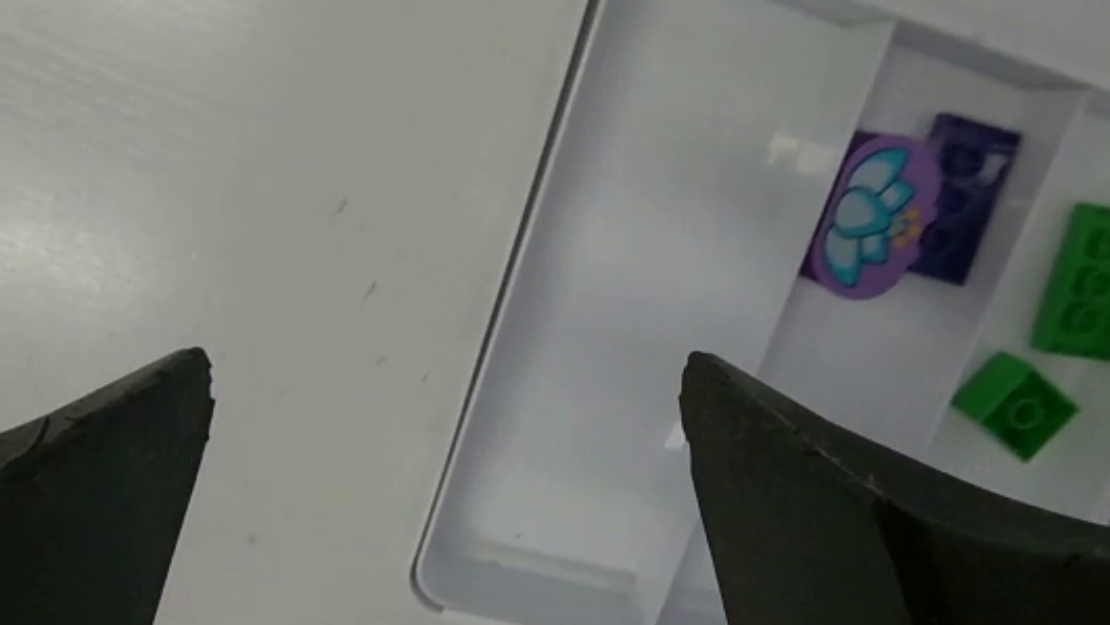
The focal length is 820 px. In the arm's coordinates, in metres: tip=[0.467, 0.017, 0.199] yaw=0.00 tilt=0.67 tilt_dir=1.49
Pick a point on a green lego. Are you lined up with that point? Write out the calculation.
Green lego: pixel (1010, 398)
Spot straight below the gripper: (435, 219)
Error right in the image ≈ 0.236 m
Error up in the image ≈ -0.075 m
Image right, in the arm's axes = (cos(yaw), sin(yaw)) = (cos(0.00), sin(0.00)) = (1.000, 0.000)
Image up, in the arm's axes = (-sin(yaw), cos(yaw)) = (0.000, 1.000)
Move = error right · image right + error up · image up = 0.236 · (1.000, 0.000) + (-0.075) · (0.000, 1.000) = (0.236, -0.075) m
Goal = tip + move = (0.467, 0.017) + (0.236, -0.075) = (0.703, -0.058) m
Distance to move = √(0.236² + (-0.075)²) = 0.248 m
Lined up (within 0.02 m)? 0.248 ≥ 0.02, so no
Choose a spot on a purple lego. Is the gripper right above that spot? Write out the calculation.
Purple lego: pixel (979, 151)
Spot straight below the gripper: (435, 219)
Error right in the image ≈ 0.210 m
Error up in the image ≈ 0.027 m
Image right, in the arm's axes = (cos(yaw), sin(yaw)) = (cos(0.00), sin(0.00)) = (1.000, 0.000)
Image up, in the arm's axes = (-sin(yaw), cos(yaw)) = (0.000, 1.000)
Move = error right · image right + error up · image up = 0.210 · (1.000, 0.000) + 0.027 · (0.000, 1.000) = (0.210, 0.027) m
Goal = tip + move = (0.467, 0.017) + (0.210, 0.027) = (0.677, 0.044) m
Distance to move = √(0.210² + 0.027²) = 0.212 m
Lined up (within 0.02 m)? 0.212 ≥ 0.02, so no
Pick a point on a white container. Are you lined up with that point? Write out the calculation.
White container: pixel (728, 74)
Spot straight below the gripper: (435, 219)
Error right in the image ≈ 0.113 m
Error up in the image ≈ 0.056 m
Image right, in the arm's axes = (cos(yaw), sin(yaw)) = (cos(0.00), sin(0.00)) = (1.000, 0.000)
Image up, in the arm's axes = (-sin(yaw), cos(yaw)) = (0.000, 1.000)
Move = error right · image right + error up · image up = 0.113 · (1.000, 0.000) + 0.056 · (0.000, 1.000) = (0.113, 0.056) m
Goal = tip + move = (0.467, 0.017) + (0.113, 0.056) = (0.580, 0.073) m
Distance to move = √(0.113² + 0.056²) = 0.126 m
Lined up (within 0.02 m)? 0.126 ≥ 0.02, so no
